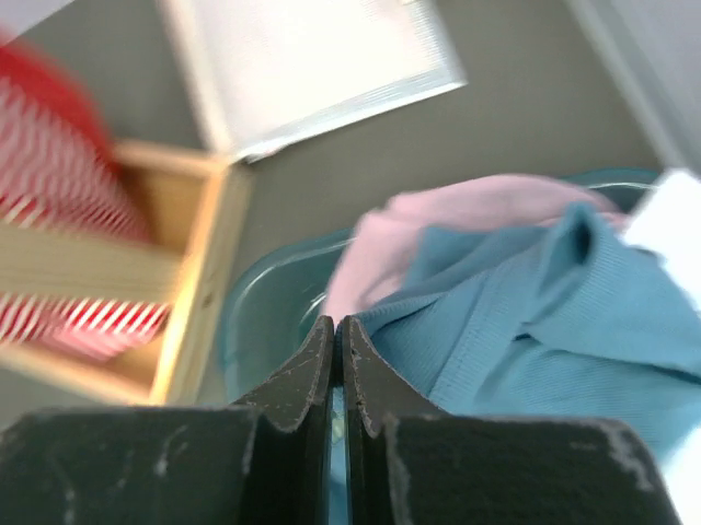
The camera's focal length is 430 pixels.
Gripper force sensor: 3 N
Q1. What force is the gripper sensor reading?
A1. The gripper force sensor reads 3 N.

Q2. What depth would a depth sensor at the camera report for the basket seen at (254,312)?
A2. It's about 34.0 cm away.

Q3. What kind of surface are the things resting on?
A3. A plain grey surface

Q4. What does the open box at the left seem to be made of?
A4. Light-coloured wood

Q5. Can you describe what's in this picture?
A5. A dark gripper is over a teal container holding blue and pink fabric, with a wooden box holding something red and white to the left and a flat white object behind.

